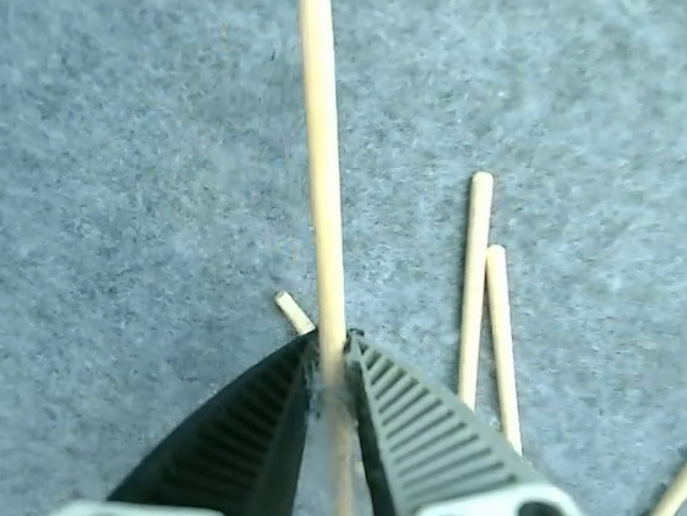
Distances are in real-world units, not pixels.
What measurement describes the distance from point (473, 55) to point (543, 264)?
0.063 metres

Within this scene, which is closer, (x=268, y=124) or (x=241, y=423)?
(x=241, y=423)

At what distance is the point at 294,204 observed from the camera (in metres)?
0.158

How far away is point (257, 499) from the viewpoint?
3.32 inches

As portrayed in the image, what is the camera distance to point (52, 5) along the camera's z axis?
135mm

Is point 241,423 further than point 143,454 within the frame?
No

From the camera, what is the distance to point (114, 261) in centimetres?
16.7

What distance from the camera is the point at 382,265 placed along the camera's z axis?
0.542ft

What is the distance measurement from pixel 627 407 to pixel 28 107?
0.200 m

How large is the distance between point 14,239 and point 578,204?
0.163m

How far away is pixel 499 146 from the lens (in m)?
0.150

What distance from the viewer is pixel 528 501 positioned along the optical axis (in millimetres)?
77

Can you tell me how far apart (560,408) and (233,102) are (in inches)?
5.56

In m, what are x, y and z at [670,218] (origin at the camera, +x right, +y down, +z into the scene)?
(0.093, -0.011, 0.156)

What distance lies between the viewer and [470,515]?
0.246ft

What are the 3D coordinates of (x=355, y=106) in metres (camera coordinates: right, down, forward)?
(0.003, -0.040, 0.147)

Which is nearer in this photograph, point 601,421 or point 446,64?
point 446,64
